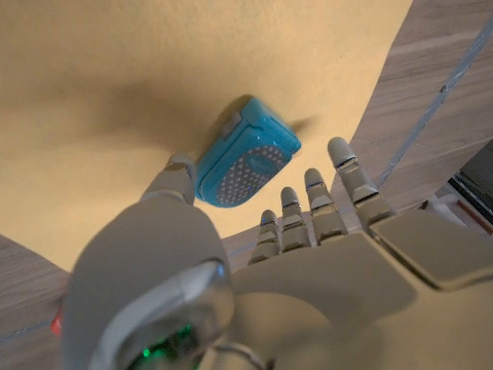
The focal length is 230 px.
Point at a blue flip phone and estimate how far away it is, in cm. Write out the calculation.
Location: (245, 168)
Endpoints: (204, 201), (278, 118)
Size in the image = √((278 - 204)² + (201 - 118)²) = 111 px
True size ≈ 8.0 cm
Depth = focal length · true size / size in the image = 230 · 8.0 / 111 = 16.6 cm
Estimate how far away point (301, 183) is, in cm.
26.5
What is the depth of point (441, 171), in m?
0.403
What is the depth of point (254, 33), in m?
0.128
